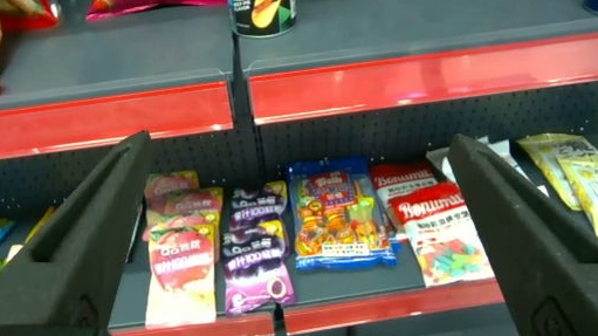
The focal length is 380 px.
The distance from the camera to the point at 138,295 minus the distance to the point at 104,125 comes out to 301 mm.
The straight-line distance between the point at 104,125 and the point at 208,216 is 394 mm.
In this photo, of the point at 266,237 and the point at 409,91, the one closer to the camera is the point at 409,91.
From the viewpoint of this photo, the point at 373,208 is 689 mm away.
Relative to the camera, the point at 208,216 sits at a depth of 695 mm.
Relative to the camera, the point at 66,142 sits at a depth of 326 mm.
